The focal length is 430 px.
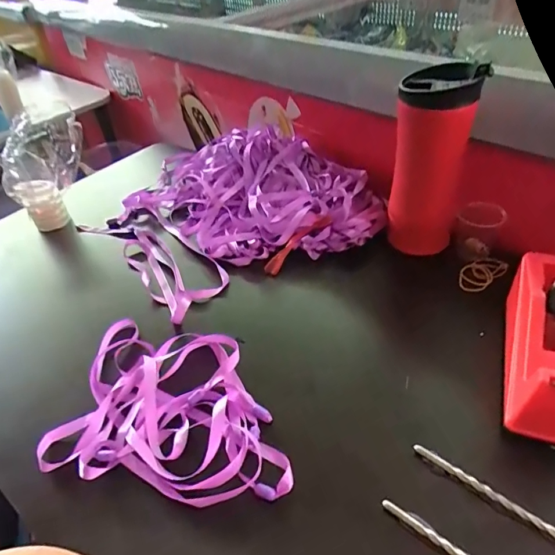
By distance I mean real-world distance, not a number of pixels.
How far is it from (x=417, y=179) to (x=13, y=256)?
554mm

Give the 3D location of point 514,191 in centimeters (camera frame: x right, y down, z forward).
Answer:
(25.7, -9.3, 47.1)

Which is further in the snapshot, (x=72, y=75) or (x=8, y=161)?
(x=72, y=75)

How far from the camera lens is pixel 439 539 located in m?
0.285

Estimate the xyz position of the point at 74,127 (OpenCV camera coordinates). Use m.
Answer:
(-0.276, -0.204, 0.591)

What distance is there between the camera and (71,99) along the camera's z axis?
1.673 m

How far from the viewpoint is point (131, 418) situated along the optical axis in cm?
37.1

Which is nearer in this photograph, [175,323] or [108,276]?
[175,323]

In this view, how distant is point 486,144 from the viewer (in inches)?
17.54

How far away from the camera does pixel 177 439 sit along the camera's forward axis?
1.136 ft

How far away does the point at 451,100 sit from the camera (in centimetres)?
40.9

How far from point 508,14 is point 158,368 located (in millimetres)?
2697

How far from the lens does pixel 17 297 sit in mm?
630

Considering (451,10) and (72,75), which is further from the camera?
(451,10)

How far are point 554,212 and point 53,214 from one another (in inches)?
25.74

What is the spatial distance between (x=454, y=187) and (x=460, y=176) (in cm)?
1.3

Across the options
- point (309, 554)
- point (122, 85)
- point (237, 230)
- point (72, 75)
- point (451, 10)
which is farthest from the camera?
point (451, 10)

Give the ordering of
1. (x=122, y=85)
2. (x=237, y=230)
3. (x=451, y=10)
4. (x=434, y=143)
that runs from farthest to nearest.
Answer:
(x=451, y=10) → (x=122, y=85) → (x=237, y=230) → (x=434, y=143)

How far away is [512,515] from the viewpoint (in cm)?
29.5

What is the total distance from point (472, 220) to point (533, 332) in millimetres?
186

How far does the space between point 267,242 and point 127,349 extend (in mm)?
202

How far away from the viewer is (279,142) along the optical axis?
666 mm

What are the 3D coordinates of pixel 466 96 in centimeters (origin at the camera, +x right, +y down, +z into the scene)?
(17.6, -16.9, 40.6)
